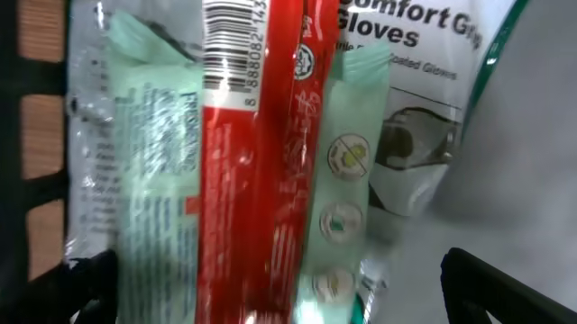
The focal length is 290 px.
**To point directly at the red packet at <263, 98>, which way does the arm need to shift in the wrist camera view, upward or downward?**
up

**How far forward along the tool axis does the green packet at <155, 76> sit relative to the gripper's fingertips? I need it in millimetres. Just the number.**
6

**which direction should the robot hand go, and how much, to face the green packet at <155, 76> straight on
I need it in millimetres. Just the number. Positive means left and down.**
[33, -59]

**For the small barcode label at <235, 17>, what's the left/right correction for the gripper? I need it in millimetres. Just the number. Positive means left.**
10

**Do the fingers need to come up or go down in the wrist cam's view to aim at the small barcode label at <235, 17>?**
up

